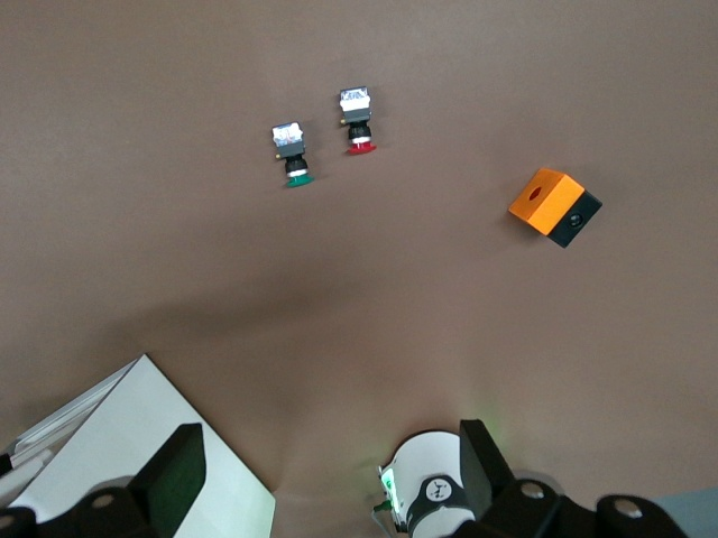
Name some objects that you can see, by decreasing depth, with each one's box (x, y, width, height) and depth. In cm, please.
- orange and black block: [509, 168, 93, 80], 53.0 cm
- white box: [10, 355, 265, 183], 52.7 cm

